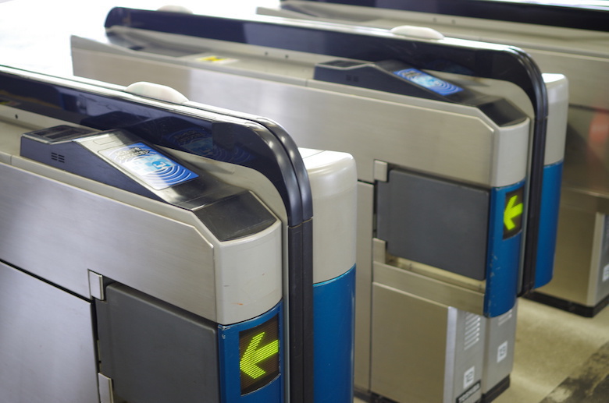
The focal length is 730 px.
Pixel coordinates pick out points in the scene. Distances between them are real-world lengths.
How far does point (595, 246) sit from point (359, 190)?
1187mm

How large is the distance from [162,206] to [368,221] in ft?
3.12

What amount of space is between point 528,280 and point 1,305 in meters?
1.35

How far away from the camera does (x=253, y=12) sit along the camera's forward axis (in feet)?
10.9

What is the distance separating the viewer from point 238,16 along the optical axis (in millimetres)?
2422

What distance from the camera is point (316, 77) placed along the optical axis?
205cm

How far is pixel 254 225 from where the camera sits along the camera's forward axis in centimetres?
121

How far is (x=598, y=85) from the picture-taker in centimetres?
250

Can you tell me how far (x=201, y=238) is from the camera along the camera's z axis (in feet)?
3.79

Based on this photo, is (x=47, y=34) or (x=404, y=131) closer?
(x=404, y=131)

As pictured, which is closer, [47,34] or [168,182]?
[168,182]

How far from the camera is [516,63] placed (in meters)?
1.85

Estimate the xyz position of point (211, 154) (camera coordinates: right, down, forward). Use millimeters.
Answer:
(-173, -87, 1346)

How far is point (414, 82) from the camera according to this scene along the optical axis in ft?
6.30

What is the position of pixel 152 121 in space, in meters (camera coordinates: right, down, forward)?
(-0.29, -0.15, 1.41)

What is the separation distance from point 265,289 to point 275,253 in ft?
0.20

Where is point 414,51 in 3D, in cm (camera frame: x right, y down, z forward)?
(31, -42, 204)

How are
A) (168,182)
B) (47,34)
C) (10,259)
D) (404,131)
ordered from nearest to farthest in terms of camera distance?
(168,182)
(10,259)
(404,131)
(47,34)

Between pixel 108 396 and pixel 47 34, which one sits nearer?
pixel 108 396

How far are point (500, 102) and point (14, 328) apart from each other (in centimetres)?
128

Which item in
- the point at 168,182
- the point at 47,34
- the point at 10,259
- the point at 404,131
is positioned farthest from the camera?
the point at 47,34

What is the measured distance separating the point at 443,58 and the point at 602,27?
3.01 feet

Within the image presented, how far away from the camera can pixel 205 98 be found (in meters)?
2.23
